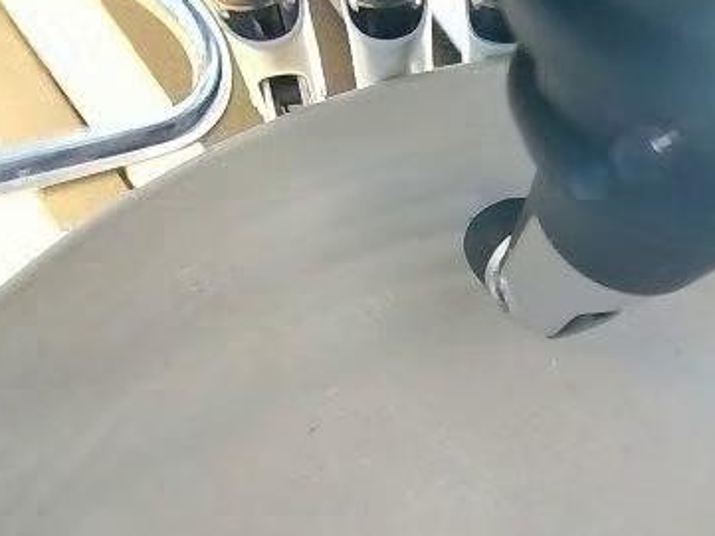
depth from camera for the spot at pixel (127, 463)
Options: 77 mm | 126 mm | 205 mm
77 mm
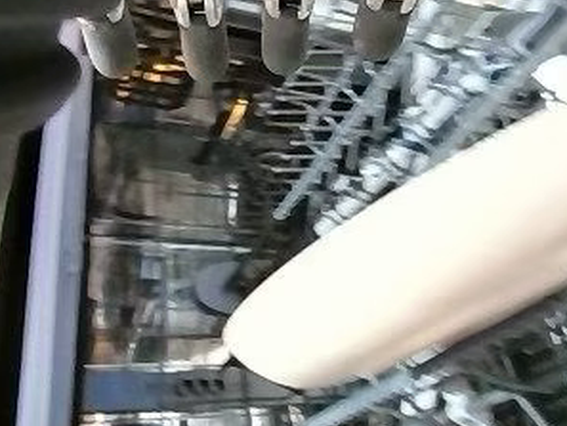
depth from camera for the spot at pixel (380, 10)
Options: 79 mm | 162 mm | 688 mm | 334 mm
162 mm
